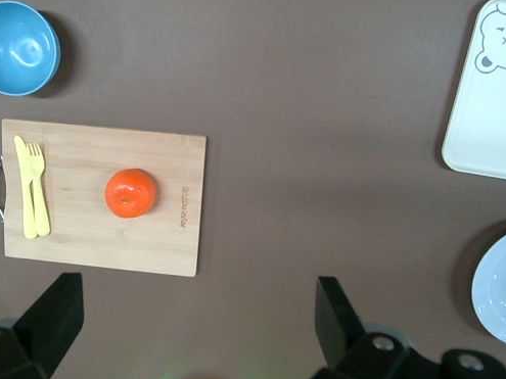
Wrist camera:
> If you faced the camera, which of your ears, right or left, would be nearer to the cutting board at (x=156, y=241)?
right
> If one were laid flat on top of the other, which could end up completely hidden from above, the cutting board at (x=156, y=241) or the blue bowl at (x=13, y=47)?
the blue bowl
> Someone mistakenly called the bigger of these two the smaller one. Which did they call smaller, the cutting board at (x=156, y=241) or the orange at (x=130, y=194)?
the cutting board
